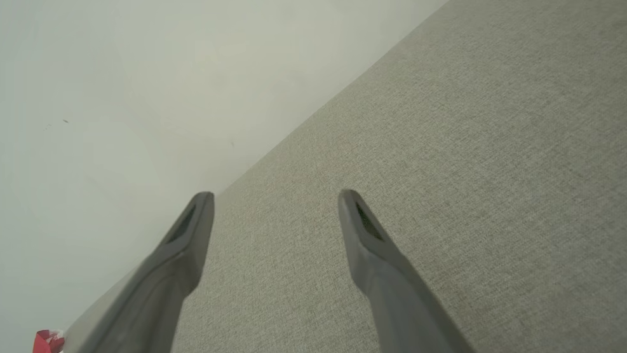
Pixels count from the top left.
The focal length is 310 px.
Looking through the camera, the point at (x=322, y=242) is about 9.6 in away.
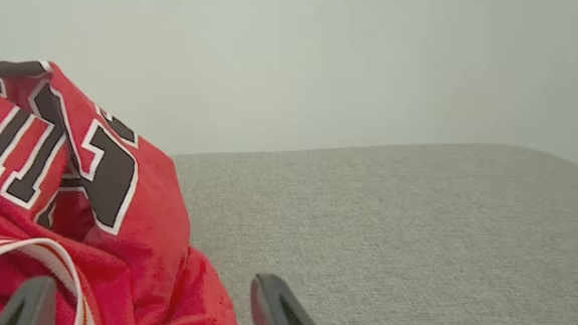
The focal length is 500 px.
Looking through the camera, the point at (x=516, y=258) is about 12.5 in away.
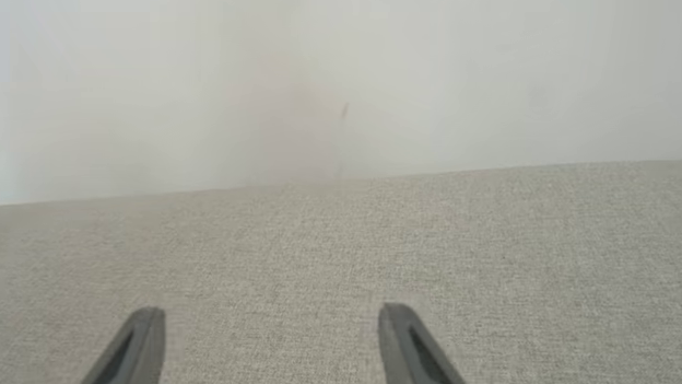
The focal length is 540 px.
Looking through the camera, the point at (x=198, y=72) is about 22.9 in away.
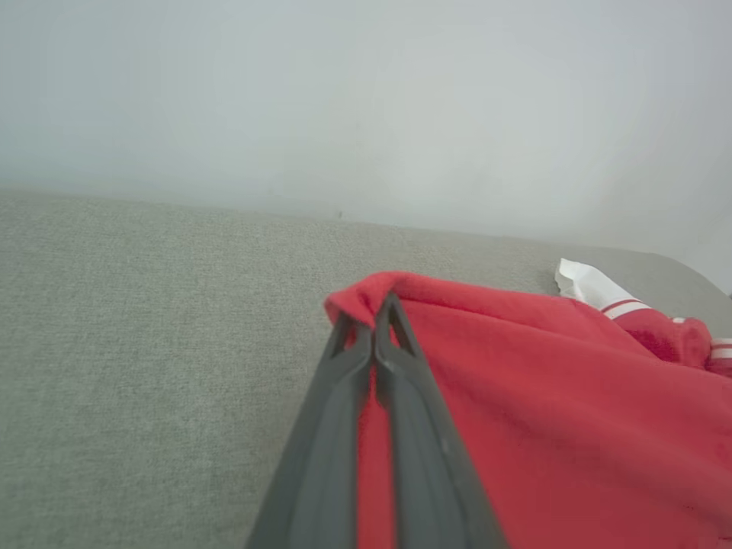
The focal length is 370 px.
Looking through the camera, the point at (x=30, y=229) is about 8.3 in away.
